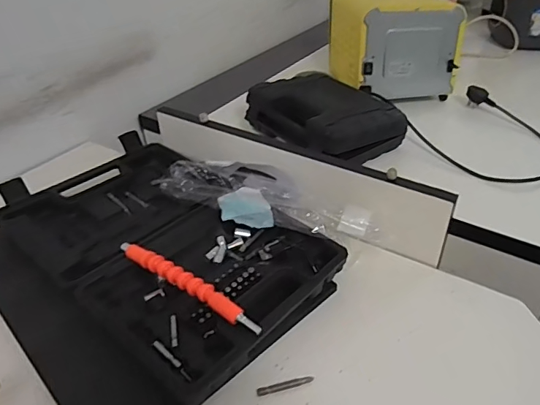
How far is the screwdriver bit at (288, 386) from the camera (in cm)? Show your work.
Edge pixels: (255, 393), (314, 378)
Physical size: about 5.1 cm
Size in pixels = sqrt((314 - 255)^2 + (393 - 378)^2) = 61 px
Focal length: about 440 px
Distance from the camera = focal length * physical size / size in pixels = 440 * 5.1 / 61 = 36.8 cm
